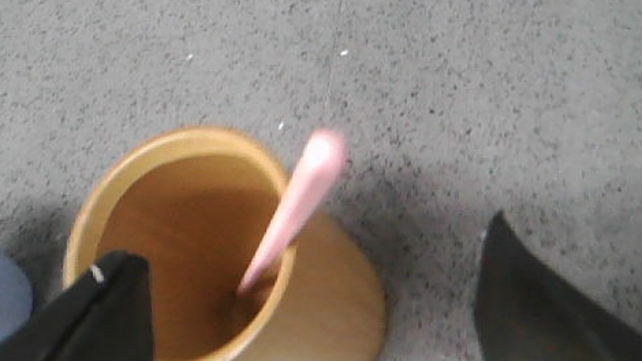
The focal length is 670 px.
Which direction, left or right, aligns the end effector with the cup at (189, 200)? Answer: left
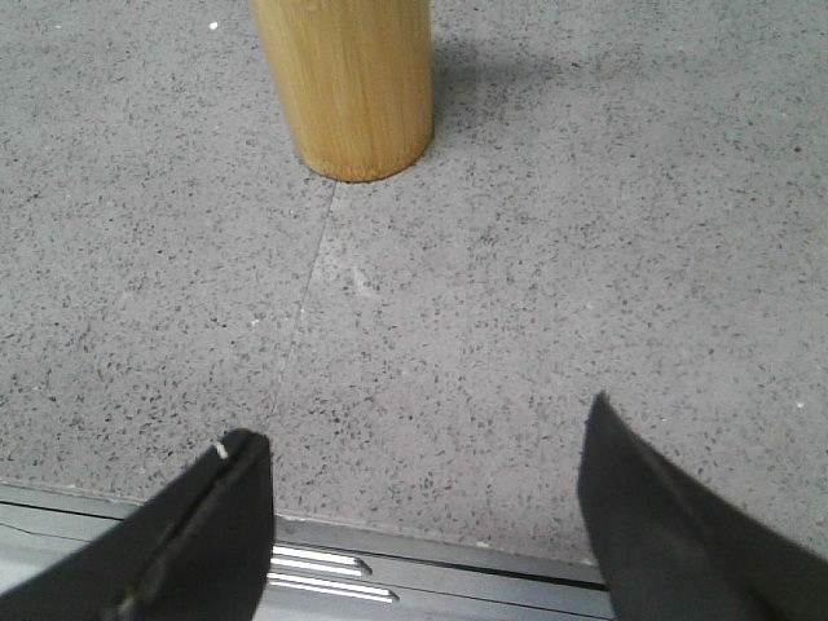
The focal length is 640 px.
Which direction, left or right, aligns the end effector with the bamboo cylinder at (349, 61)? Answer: left
